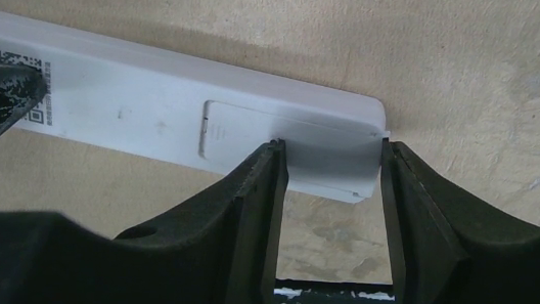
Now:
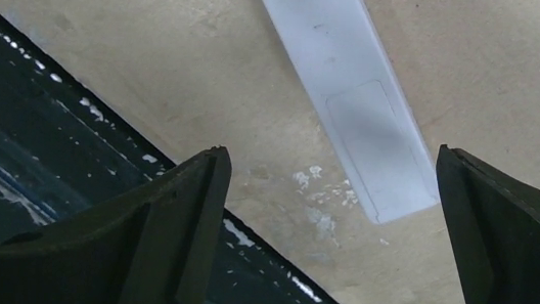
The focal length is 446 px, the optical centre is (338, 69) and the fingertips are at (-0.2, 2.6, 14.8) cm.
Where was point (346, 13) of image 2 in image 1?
[132, 85]
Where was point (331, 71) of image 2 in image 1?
[172, 131]
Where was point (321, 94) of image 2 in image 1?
[190, 155]
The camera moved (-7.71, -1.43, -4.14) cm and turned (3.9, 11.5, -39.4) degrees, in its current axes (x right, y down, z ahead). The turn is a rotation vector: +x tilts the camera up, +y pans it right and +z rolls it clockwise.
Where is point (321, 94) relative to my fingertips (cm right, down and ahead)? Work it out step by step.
Same point in image 1: (190, 155)
Lens distortion: small
Corrected for the turn = (190, 155) rotated by (-3.9, -11.5, 39.4) degrees = (52, 36)
Disparity in x = 52 - 321 = -269 px
Pixels from centre = 52 - 338 = -286 px
Depth = (focal length * move right - pixels from centre * move ahead) / disparity = (446 * (-7.71) - (-286) * (-4.14)) / (-269) = (-3438.66 - 1184.04) / (-269) = -4622.7 / (-269) = 17.2 cm
Right of the camera = (x - centre x) * depth / focal length = (321 - 338) * 17.2 / 446 = -0.7 cm
Down from the camera = (y - centre y) * depth / focal length = (94 - 69) * 17.2 / 446 = 1.0 cm
From the fingertips = (right, down, depth) - fingertips = (-0.7, 1.0, 17.2) - (-0.2, 2.6, 14.8) = (-0.5, -1.6, 2.4) cm
Would closing now pinch that exact spot? no
